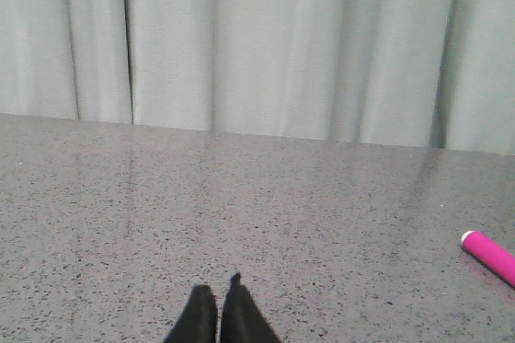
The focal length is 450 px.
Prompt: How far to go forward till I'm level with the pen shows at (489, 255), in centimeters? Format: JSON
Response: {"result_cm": 18.4}

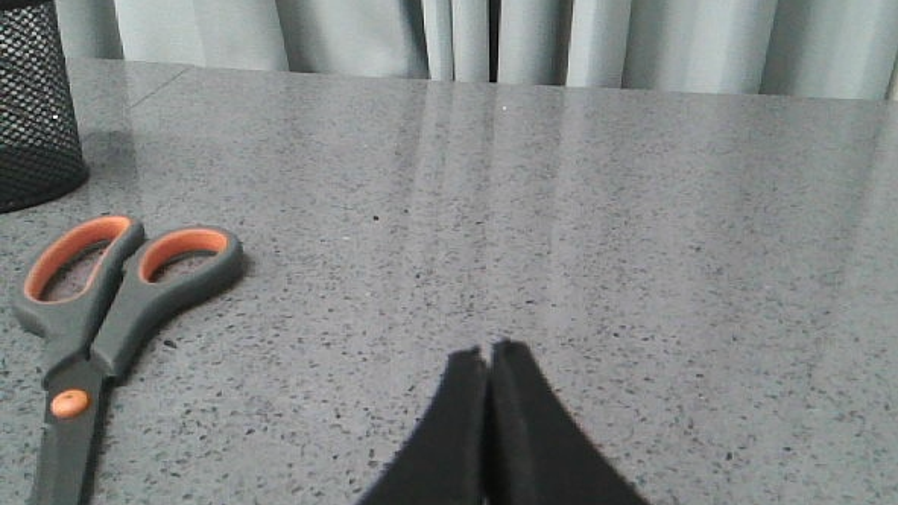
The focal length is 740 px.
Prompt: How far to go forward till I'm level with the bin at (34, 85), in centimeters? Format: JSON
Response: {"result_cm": 25.0}

